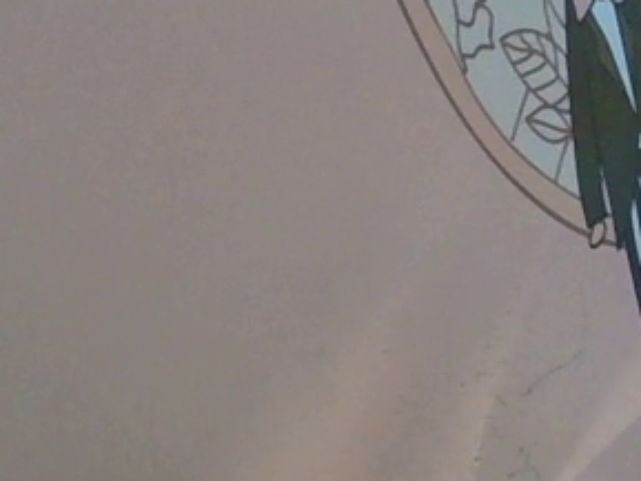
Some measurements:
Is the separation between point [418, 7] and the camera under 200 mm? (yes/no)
yes

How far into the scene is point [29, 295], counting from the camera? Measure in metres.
approx. 0.072 m

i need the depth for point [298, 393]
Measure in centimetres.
approx. 9.0 cm

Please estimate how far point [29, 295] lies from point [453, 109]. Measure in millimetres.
approx. 55 mm

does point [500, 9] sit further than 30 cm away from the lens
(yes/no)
no

